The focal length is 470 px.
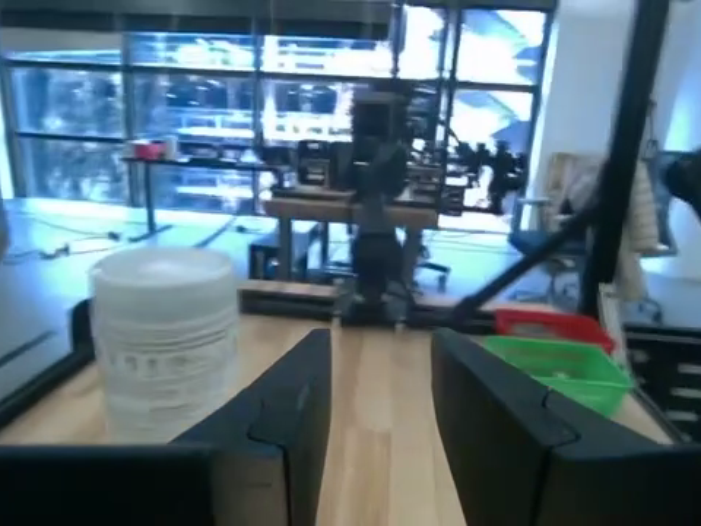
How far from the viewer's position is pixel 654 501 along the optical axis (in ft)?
0.136

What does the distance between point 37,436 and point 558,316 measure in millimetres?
706

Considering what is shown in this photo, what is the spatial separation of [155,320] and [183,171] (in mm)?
4831

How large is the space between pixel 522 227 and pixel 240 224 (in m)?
2.722

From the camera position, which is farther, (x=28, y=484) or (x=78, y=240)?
(x=78, y=240)

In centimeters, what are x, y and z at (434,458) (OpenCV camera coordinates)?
(8.6, 20.1, 48.5)

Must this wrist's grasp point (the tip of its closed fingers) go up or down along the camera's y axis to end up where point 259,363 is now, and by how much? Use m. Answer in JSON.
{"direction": "down", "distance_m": 0.120}

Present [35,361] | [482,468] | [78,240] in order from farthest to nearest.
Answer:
[78,240] > [35,361] > [482,468]

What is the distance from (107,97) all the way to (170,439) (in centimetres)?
530.5

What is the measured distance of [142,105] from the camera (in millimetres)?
4727

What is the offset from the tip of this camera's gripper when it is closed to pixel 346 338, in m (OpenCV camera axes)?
(-0.015, 0.101, 0.650)

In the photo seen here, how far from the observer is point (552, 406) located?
6.8 cm

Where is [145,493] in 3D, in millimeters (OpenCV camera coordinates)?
(-15, 17, 34)

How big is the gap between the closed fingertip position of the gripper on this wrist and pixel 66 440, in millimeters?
503

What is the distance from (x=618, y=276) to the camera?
763 mm

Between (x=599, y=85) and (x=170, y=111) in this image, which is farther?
(x=170, y=111)

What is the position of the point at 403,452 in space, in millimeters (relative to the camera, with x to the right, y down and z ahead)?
(56, 198, 493)

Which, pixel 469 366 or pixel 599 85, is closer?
pixel 469 366

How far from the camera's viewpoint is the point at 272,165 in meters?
4.639

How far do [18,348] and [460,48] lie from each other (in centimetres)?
398.8

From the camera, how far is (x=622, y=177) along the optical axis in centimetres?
70.3

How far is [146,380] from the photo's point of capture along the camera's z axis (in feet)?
1.077

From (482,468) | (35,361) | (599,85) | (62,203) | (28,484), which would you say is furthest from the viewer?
(62,203)

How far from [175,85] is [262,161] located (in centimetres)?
114.2

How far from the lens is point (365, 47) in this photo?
431.7 cm

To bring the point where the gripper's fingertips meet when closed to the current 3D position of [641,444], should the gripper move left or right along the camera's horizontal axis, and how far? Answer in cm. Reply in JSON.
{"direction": "right", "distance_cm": 2.8}

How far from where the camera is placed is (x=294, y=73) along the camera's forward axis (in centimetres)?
445.6
